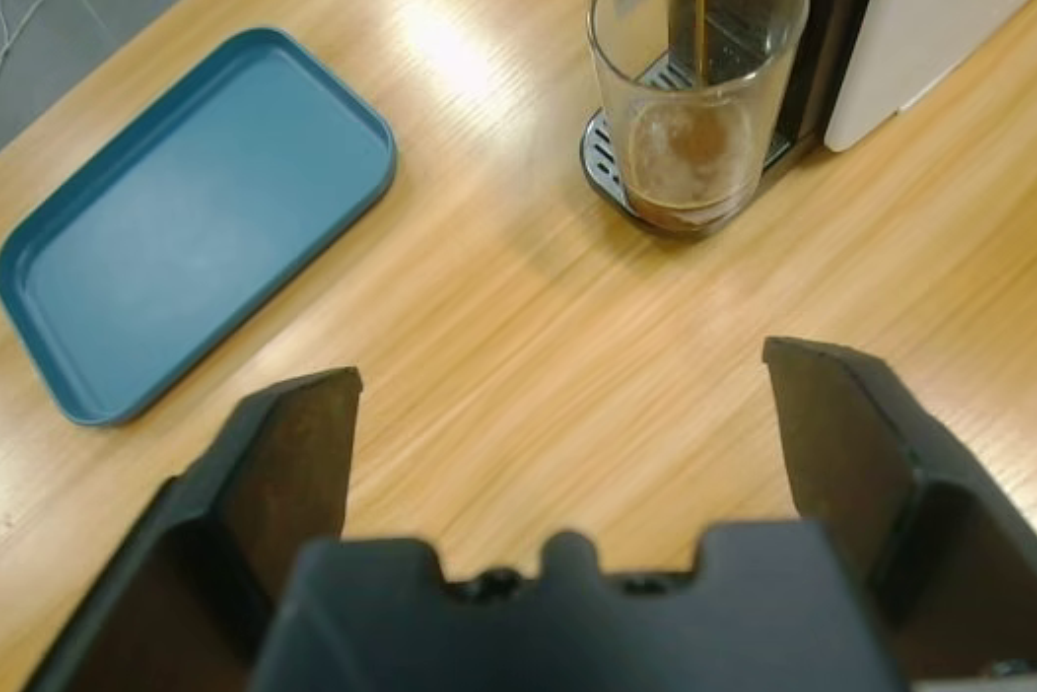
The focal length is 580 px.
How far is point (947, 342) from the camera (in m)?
0.256
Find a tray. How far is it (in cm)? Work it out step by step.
Location: (249, 166)
Opposite edges: (34, 358), (342, 83)
Apparent size = sqrt((342 - 34)^2 + (358 - 83)^2) = 413 px
Real size: about 24.2 cm
Distance = focal length * real size / apparent size = 580 * 24.2 / 413 = 34.0 cm
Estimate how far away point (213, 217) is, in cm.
34.6
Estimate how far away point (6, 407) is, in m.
0.339
